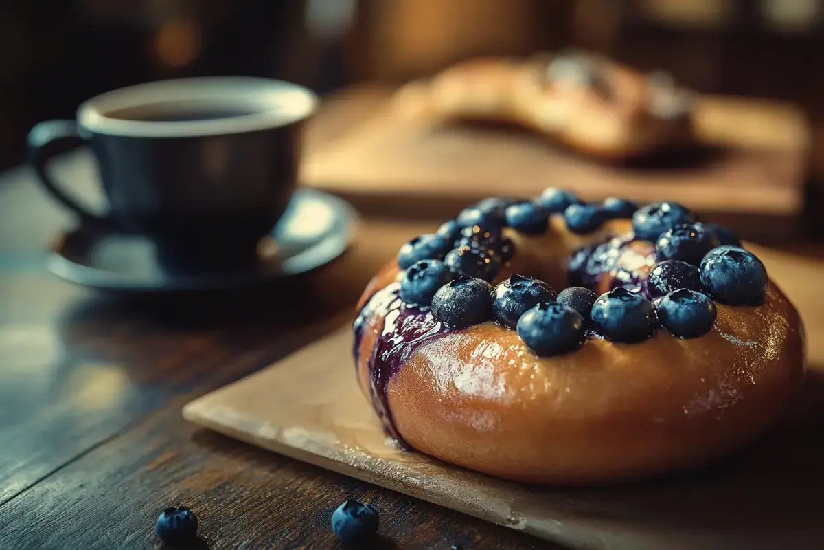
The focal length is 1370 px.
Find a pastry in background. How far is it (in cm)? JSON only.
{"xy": [561, 102], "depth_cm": 72.2}
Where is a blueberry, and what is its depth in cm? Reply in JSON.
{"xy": [552, 329], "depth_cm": 37.5}
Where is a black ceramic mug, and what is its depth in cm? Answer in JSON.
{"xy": [187, 161], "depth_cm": 50.7}
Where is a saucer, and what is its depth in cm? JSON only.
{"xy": [276, 253], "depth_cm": 55.2}
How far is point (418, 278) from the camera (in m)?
0.408
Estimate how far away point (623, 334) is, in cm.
37.9
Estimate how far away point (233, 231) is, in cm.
52.5
